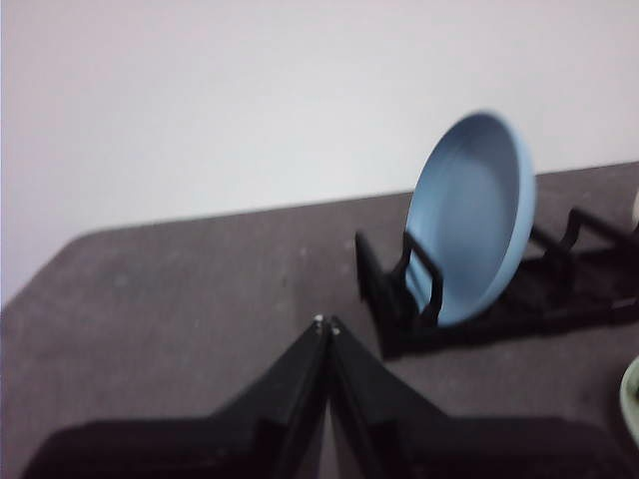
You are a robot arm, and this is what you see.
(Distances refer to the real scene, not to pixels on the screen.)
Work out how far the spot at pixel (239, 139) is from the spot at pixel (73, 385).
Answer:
452 millimeters
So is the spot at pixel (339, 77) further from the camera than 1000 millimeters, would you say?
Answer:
No
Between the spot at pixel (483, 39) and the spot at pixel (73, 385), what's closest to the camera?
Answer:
The spot at pixel (73, 385)
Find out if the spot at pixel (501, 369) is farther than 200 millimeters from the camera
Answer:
Yes
